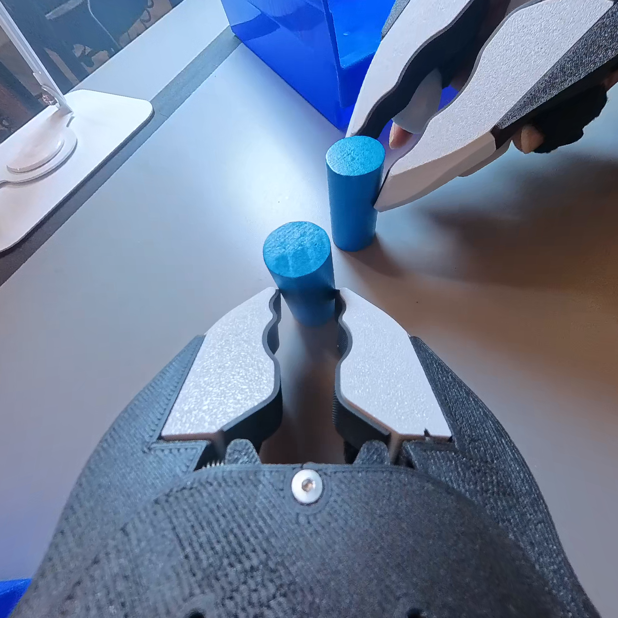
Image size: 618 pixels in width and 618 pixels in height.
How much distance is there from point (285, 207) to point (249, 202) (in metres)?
0.032

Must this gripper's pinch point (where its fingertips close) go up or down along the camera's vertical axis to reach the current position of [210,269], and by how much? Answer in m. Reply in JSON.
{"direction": "up", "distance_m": 0.020}

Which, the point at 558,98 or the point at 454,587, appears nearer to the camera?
the point at 454,587

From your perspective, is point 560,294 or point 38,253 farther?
point 38,253

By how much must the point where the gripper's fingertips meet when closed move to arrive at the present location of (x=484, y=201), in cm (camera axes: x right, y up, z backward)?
(12.1, 6.5, -3.4)

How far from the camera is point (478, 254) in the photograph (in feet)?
0.537

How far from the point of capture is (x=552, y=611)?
37 mm

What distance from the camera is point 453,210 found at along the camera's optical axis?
180mm

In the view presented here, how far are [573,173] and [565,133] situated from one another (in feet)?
0.314

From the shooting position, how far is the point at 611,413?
0.121m

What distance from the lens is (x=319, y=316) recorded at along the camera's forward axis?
147 millimetres

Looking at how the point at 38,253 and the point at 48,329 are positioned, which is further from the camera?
the point at 38,253

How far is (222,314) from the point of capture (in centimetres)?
17.4

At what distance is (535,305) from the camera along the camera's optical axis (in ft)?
0.478

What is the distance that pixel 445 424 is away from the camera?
0.065 meters

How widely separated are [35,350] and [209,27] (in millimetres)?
462

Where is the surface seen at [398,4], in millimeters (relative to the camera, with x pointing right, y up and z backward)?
(41, 141, -120)

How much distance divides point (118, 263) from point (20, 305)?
3.20 inches

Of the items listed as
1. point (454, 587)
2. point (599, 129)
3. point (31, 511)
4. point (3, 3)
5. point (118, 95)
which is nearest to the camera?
point (454, 587)

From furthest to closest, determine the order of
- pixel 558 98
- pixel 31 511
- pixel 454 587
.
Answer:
pixel 31 511, pixel 558 98, pixel 454 587

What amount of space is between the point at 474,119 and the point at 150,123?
325 millimetres

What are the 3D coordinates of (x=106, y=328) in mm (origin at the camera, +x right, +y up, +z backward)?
(-143, -14, -183)

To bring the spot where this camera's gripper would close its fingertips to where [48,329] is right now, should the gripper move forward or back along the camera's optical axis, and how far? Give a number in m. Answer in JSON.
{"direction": "forward", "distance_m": 0.046}

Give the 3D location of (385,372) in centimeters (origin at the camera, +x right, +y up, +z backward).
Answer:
(2.4, -1.9, -8.0)

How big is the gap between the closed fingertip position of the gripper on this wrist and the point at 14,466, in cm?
20.0

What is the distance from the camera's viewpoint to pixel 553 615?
3.7 centimetres

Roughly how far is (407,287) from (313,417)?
0.096 m
